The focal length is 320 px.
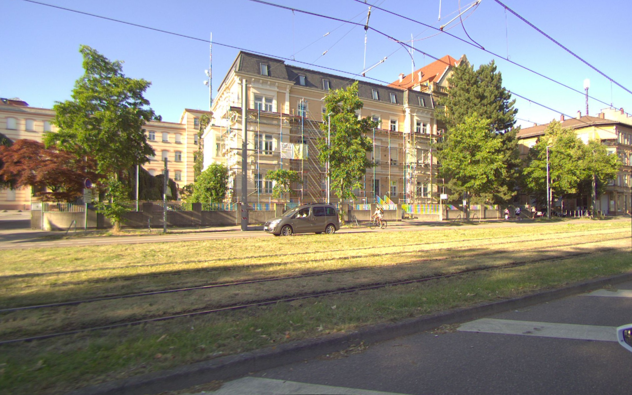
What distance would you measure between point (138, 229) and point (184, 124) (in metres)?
57.9

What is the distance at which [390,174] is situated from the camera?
46009 millimetres

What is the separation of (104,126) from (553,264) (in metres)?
20.1

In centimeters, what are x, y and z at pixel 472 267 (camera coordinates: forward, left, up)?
(779, -371, -155)

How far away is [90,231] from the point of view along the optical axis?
752 inches

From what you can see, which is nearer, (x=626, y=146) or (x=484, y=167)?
(x=484, y=167)

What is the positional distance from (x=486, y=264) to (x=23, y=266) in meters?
11.6

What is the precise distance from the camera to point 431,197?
159ft

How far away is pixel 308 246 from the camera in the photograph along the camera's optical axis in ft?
39.8

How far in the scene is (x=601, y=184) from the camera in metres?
55.3

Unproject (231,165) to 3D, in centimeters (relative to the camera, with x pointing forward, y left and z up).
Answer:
(3664, 979, 372)

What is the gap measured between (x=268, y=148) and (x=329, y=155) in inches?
559

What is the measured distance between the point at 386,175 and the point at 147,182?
37.0m

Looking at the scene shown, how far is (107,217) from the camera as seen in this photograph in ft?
74.5

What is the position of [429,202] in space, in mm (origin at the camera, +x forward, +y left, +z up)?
(47963, -16446, -390)

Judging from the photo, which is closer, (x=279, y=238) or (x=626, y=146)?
(x=279, y=238)

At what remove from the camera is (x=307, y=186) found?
39932 mm

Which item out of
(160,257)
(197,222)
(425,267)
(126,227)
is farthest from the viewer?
(197,222)

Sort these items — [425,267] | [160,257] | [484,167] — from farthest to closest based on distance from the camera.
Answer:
[484,167] > [160,257] > [425,267]

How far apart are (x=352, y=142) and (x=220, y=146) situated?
1966 centimetres

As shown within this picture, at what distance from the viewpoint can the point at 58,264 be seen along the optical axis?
329 inches

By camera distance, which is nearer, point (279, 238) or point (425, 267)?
point (425, 267)

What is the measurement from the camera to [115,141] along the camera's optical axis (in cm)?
1770
